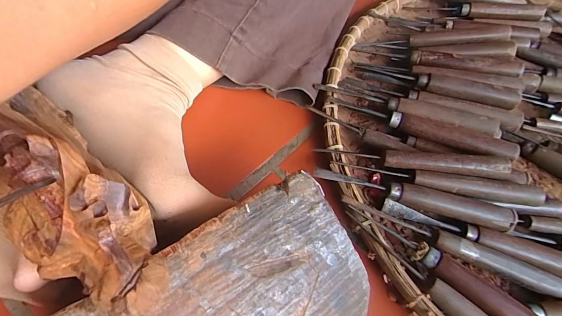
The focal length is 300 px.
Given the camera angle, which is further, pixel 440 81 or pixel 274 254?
pixel 440 81

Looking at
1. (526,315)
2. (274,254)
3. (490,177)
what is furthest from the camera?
(490,177)

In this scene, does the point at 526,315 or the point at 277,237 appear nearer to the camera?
the point at 277,237

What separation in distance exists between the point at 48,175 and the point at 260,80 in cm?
22.3

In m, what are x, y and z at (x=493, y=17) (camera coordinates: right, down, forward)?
(0.295, -0.195, 0.419)

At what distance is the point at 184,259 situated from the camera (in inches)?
6.73

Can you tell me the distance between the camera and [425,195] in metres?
0.256

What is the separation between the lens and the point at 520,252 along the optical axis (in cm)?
25.0

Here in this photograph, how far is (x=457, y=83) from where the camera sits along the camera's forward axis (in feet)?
1.052

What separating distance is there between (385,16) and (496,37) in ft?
0.448

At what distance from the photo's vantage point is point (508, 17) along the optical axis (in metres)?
0.420

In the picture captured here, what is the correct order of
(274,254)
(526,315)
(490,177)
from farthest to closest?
(490,177) → (526,315) → (274,254)

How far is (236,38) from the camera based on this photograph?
309 mm

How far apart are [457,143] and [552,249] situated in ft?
0.376

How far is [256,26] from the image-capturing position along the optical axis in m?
0.316

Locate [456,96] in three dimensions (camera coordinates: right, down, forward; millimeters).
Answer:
(189, -67, 325)

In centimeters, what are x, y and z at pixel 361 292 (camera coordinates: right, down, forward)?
(5.6, 9.3, 20.9)

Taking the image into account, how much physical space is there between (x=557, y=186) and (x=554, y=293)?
5.02 inches

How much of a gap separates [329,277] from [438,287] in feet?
0.282

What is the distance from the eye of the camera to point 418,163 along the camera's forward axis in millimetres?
268

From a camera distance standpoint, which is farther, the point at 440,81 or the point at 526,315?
the point at 440,81

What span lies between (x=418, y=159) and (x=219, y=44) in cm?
21.8

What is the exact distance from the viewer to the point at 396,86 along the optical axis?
0.351 meters
